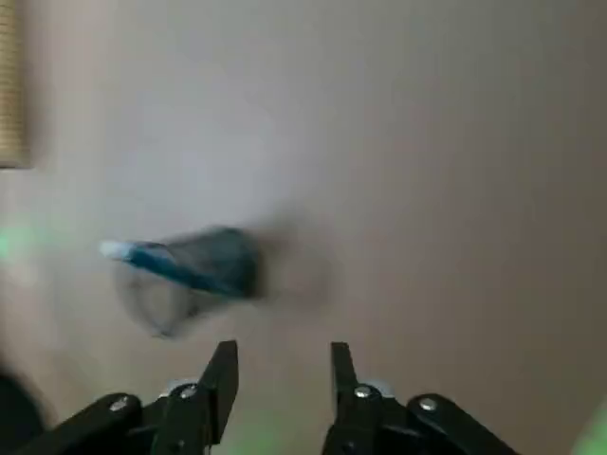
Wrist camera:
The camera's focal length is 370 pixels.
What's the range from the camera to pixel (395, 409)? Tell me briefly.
The z-distance from the camera to pixel (395, 409) is 10.8 centimetres.
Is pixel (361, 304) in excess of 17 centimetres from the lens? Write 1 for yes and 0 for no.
1
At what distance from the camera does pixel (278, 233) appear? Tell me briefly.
Pixel (278, 233) appears at a camera distance of 35.5 centimetres.
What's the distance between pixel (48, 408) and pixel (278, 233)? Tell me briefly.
As the crow flies, pixel (48, 408) to pixel (278, 233) is 82.3 centimetres.
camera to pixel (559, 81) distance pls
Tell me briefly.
The distance between the lens and pixel (559, 81) is 21.4 centimetres.
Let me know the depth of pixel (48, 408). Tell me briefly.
Relative to the camera, pixel (48, 408) sits at a depth of 82.0 centimetres.
